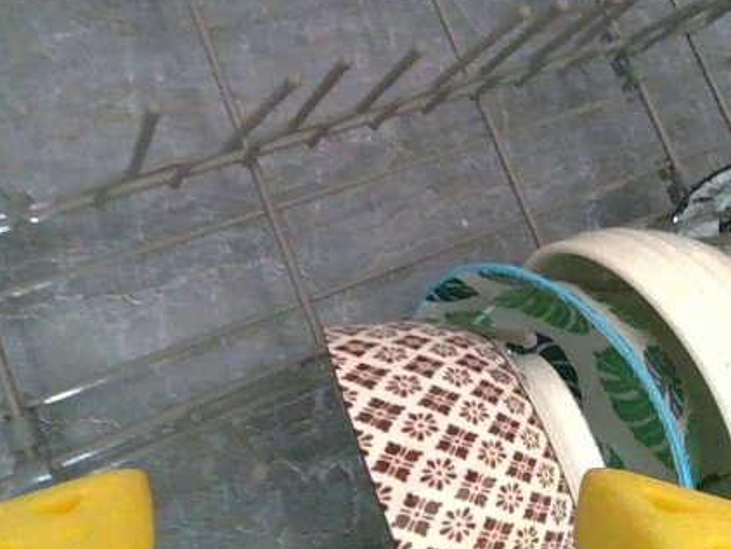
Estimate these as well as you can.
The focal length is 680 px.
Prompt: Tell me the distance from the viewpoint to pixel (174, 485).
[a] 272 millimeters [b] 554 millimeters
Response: a

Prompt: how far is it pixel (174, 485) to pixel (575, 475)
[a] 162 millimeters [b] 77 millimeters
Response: a

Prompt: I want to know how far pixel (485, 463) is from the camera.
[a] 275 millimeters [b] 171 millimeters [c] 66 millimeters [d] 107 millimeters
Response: b

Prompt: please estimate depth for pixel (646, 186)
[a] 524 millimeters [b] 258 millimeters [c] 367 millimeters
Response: c

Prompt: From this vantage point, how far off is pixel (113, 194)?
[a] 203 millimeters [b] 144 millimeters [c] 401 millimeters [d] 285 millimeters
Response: d

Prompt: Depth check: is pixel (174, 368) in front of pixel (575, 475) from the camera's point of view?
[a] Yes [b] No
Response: b

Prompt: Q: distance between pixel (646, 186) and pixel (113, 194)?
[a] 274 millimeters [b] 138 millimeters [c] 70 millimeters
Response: a

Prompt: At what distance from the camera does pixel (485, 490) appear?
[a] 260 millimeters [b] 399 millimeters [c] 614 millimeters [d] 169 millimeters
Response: d

